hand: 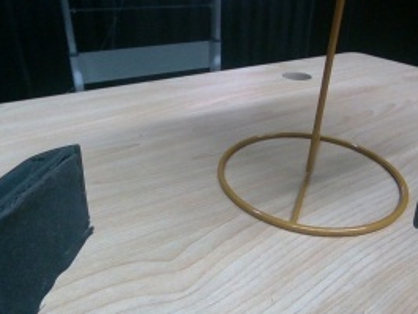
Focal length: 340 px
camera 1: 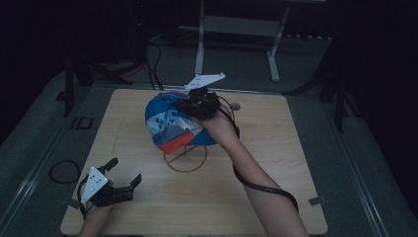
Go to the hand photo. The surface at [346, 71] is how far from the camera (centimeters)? Estimated at 60.7cm.
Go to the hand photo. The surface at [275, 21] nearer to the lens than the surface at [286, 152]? No
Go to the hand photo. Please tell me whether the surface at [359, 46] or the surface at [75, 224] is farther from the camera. It would be the surface at [359, 46].
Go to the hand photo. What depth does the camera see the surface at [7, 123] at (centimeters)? Somewhere near 40.1cm.
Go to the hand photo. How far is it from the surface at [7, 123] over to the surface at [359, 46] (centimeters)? 158.2cm
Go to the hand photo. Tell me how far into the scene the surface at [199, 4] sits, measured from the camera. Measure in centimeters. The depth is 211.9cm.
